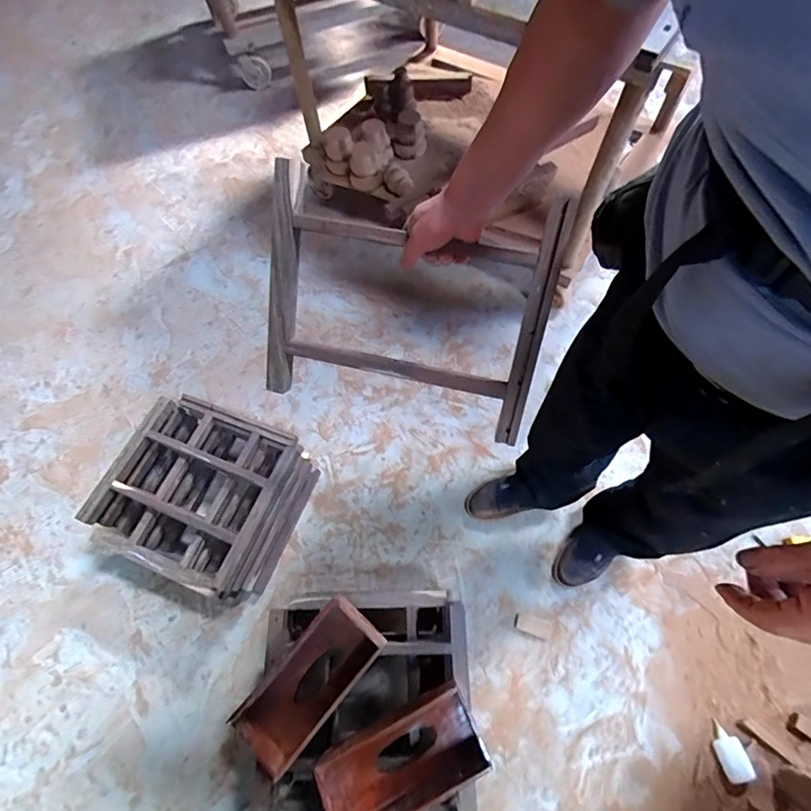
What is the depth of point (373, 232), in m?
0.60
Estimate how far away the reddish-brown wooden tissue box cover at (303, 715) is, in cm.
81.3
